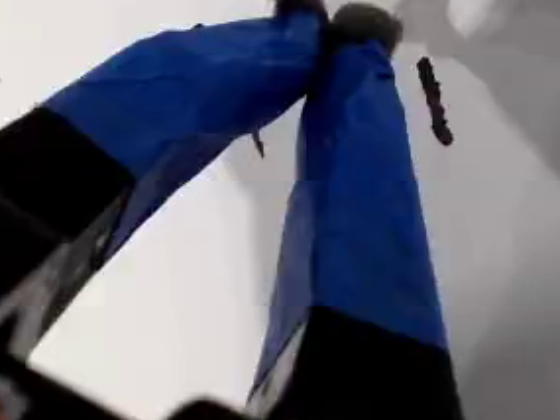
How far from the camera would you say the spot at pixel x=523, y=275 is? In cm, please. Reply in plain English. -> The spot at pixel x=523, y=275 lies at roughly 20.1 centimeters from the camera.
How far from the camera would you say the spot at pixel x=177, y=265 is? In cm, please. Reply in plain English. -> The spot at pixel x=177, y=265 lies at roughly 24.9 centimeters from the camera.
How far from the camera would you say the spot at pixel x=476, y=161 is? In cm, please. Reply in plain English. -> The spot at pixel x=476, y=161 lies at roughly 19.9 centimeters from the camera.
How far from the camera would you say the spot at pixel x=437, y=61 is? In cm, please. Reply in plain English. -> The spot at pixel x=437, y=61 lies at roughly 19.7 centimeters from the camera.
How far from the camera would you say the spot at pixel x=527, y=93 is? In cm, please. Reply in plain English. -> The spot at pixel x=527, y=93 lies at roughly 19.0 centimeters from the camera.
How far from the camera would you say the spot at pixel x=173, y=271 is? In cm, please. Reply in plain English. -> The spot at pixel x=173, y=271 lies at roughly 25.0 centimeters from the camera.
